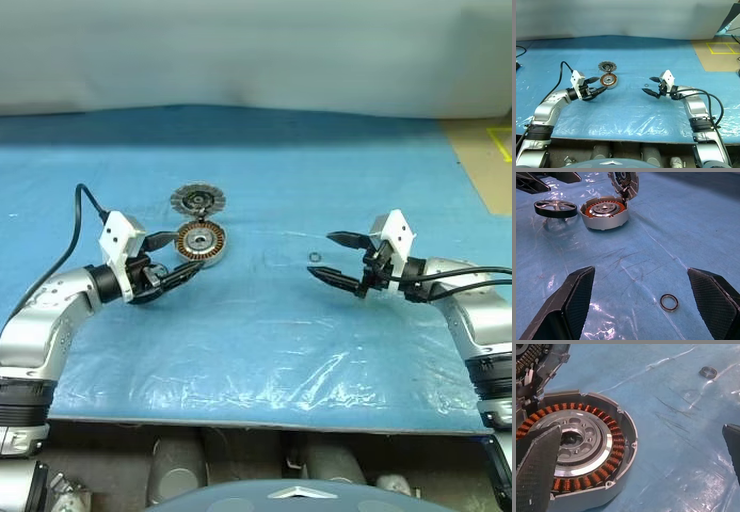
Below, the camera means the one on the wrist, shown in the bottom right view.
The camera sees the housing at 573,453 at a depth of 160 mm.
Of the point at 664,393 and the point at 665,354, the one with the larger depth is the point at 665,354.
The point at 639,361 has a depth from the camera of 304 mm.
